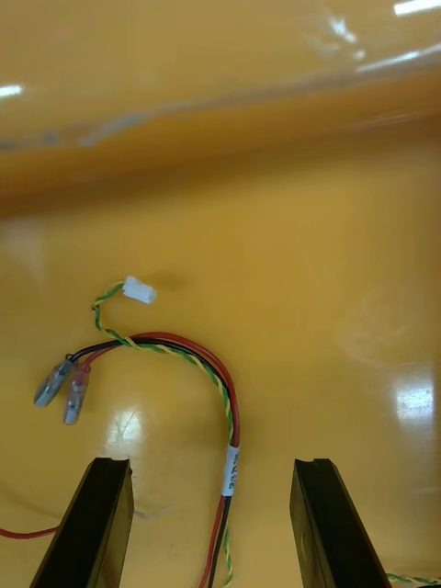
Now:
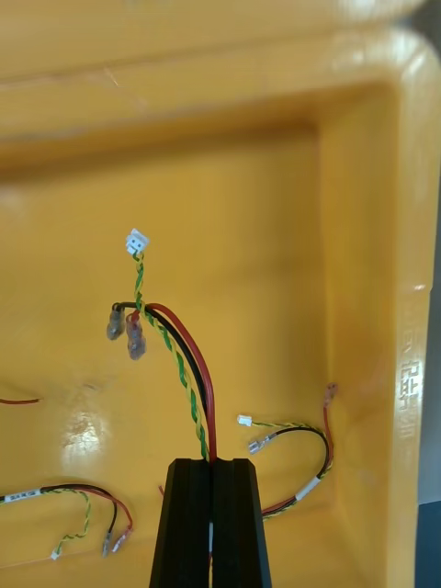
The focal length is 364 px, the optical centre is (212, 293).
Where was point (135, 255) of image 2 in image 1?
moved
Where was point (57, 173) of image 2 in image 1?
[90, 201]
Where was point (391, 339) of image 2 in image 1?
out of view
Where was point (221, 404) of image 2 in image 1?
hidden
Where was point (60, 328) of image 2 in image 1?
[95, 434]
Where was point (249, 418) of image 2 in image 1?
hidden
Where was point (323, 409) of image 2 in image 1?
out of view
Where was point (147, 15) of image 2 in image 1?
out of view
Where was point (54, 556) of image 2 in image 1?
out of view
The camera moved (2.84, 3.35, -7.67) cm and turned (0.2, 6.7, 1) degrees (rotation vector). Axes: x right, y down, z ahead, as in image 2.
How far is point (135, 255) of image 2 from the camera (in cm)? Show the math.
Same point in image 1: it moved, so can't triangulate
Depth ≈ 19.1 cm
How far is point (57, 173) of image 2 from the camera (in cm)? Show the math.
Same point in image 1: (90, 201)
Lens distortion: small
Without the rotation = (90, 201) rotated by (-0.2, -6.7, -1) degrees = (39, 201)
Shift in y = 201 - 173 = 28 px
Pixels from centre = 201 - 293 = -92 px
Depth = (focal length * move down - pixels from centre * move ahead) / shift = (364 * 3.35 - (-92) * (-7.67)) / 28 = (1219.4 - 705.64) / 28 = 513.76 / 28 = 18.3 cm
